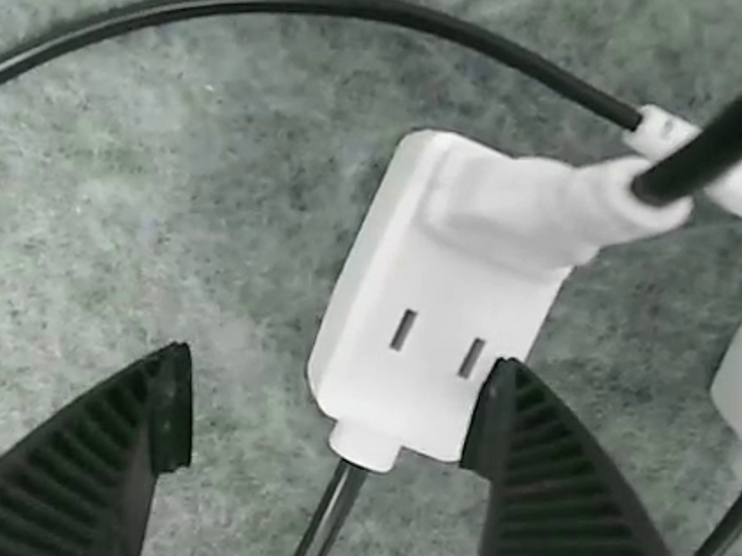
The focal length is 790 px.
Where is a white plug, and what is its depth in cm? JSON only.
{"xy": [473, 234], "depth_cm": 11.5}
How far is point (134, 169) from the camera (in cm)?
14.1
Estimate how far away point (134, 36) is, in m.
0.135
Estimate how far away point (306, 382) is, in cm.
15.1
